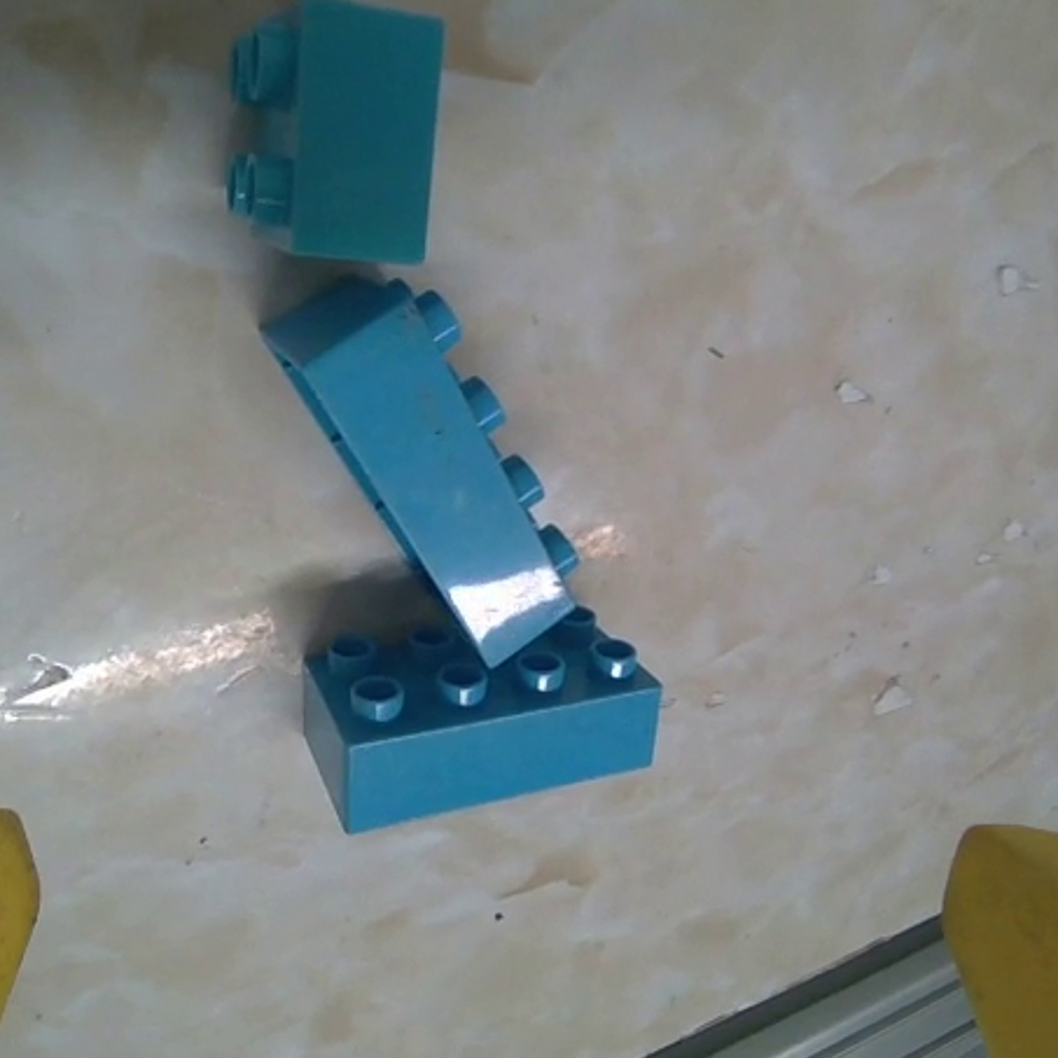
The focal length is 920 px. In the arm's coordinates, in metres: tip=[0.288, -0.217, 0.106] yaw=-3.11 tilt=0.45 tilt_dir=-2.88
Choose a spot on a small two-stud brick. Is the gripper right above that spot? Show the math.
Small two-stud brick: at (339, 129)
Where the gripper would land: (281, 556)
Error right in the image ~ 0.004 m
Error up in the image ~ 0.072 m
Image right, in the arm's axes = (cos(yaw), sin(yaw)) = (cos(-3.11), sin(-3.11)) = (-1.000, -0.032)
Image up, in the arm's axes = (-sin(yaw), cos(yaw)) = (0.032, -1.000)
Move = error right * image right + error up * image up = 0.004 * (-1.000, -0.032) + 0.072 * (0.032, -1.000) = (-0.002, -0.072) m
Goal = tip + move = (0.288, -0.217) + (-0.002, -0.072) = (0.286, -0.289) m
Distance to move = sqrt((-0.002)**2 + (-0.072)**2) = 0.072 m
Lined up (within 0.02 m)? 0.072 >= 0.02, so no
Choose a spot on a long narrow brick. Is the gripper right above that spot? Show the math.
Long narrow brick: at (421, 454)
Where the gripper would land: (281, 556)
Error right in the image ~ 0.016 m
Error up in the image ~ 0.027 m
Image right, in the arm's axes = (cos(yaw), sin(yaw)) = (cos(-3.11), sin(-3.11)) = (-1.000, -0.032)
Image up, in the arm's axes = (-sin(yaw), cos(yaw)) = (0.032, -1.000)
Move = error right * image right + error up * image up = 0.016 * (-1.000, -0.032) + 0.027 * (0.032, -1.000) = (-0.015, -0.028) m
Goal = tip + move = (0.288, -0.217) + (-0.015, -0.028) = (0.273, -0.245) m
Distance to move = sqrt((-0.015)**2 + (-0.028)**2) = 0.032 m
Lined up (within 0.02 m)? 0.032 >= 0.02, so no
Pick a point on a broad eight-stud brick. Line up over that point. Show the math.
Broad eight-stud brick: at (482, 722)
Where the gripper would land: (281, 556)
Error right in the image ~ 0.026 m
Error up in the image ~ -0.025 m
Image right, in the arm's axes = (cos(yaw), sin(yaw)) = (cos(-3.11), sin(-3.11)) = (-1.000, -0.032)
Image up, in the arm's axes = (-sin(yaw), cos(yaw)) = (0.032, -1.000)
Move = error right * image right + error up * image up = 0.026 * (-1.000, -0.032) + (-0.025) * (0.032, -1.000) = (-0.027, 0.024) m
Goal = tip + move = (0.288, -0.217) + (-0.027, 0.024) = (0.261, -0.193) m
Distance to move = sqrt((-0.027)**2 + 0.024**2) = 0.036 m
Lined up before the move (within 0.02 m)? 0.036 >= 0.02, so no
